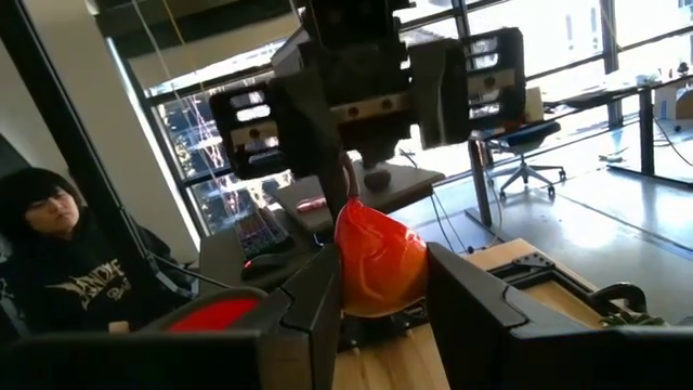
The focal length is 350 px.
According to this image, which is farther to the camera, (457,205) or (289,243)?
(457,205)

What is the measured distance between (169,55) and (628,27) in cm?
459.8

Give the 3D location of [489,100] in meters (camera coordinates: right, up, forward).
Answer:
(0.084, 0.058, 0.215)

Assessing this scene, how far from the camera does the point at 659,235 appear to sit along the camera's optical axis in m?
2.067

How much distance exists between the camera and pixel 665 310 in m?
1.566

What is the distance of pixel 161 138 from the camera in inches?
130.79

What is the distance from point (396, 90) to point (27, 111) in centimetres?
356.7

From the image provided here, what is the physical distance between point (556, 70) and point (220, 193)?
368.9 centimetres

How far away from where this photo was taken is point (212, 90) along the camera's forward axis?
128.56 inches

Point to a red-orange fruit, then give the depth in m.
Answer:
(378, 263), 0.093 m

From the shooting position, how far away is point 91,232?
3.794 ft

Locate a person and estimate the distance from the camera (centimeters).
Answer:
(60, 260), 108.3 centimeters

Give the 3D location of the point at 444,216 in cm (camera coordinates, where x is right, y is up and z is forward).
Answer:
(81.8, -18.9, 314.5)

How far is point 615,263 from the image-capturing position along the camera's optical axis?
1.950 m

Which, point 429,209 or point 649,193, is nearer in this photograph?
point 649,193

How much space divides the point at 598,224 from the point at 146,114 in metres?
3.802

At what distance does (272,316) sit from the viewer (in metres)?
0.062

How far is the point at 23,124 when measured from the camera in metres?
2.626
